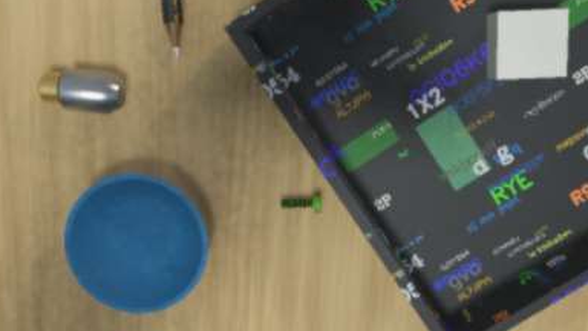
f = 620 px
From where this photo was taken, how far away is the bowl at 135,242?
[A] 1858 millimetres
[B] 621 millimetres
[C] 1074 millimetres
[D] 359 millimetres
[D] 359 millimetres
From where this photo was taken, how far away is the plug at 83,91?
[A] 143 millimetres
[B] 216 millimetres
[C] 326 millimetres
[C] 326 millimetres
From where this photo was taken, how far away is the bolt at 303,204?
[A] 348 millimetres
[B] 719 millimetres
[A] 348 millimetres
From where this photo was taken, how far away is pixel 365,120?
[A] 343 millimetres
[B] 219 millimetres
[A] 343 millimetres
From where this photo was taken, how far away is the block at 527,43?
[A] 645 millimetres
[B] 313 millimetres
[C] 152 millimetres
[B] 313 millimetres
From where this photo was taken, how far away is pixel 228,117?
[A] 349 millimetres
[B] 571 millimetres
[A] 349 millimetres
